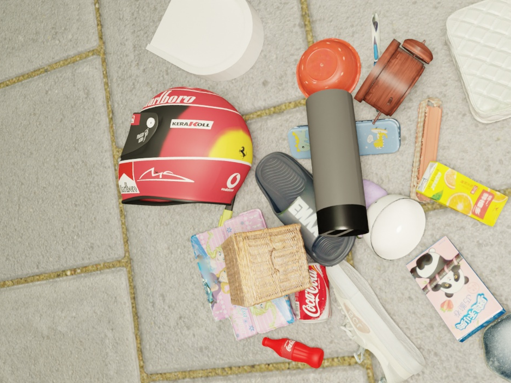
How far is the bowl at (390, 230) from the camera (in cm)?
86.1
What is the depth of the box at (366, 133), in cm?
91.7
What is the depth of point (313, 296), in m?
0.883
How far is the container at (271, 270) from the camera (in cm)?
84.5
